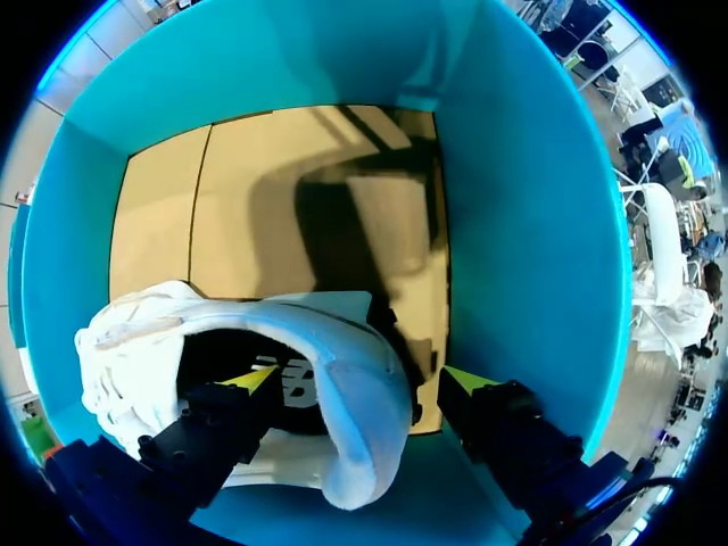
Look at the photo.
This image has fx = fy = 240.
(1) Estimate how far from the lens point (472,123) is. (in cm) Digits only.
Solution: 11.6
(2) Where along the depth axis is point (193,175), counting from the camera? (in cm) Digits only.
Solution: 16.7
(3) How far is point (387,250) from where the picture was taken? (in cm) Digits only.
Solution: 17.2
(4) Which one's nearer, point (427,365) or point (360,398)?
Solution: point (360,398)
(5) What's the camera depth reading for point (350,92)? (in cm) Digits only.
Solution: 15.9
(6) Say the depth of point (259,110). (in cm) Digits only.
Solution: 17.0
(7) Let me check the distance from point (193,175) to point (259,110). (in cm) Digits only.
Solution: 8.6
